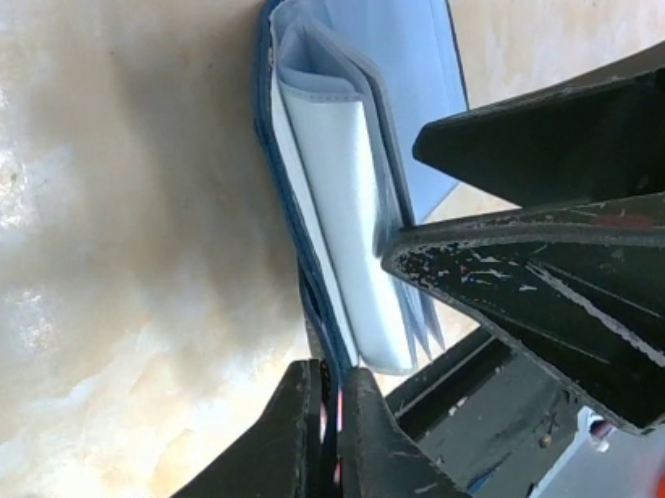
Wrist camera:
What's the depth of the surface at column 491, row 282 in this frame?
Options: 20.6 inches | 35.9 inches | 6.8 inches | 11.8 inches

6.8 inches

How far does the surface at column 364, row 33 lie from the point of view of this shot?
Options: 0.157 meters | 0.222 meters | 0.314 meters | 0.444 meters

0.222 meters

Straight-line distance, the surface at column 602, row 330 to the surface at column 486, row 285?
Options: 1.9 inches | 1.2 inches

1.2 inches

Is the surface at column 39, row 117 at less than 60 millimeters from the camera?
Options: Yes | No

No

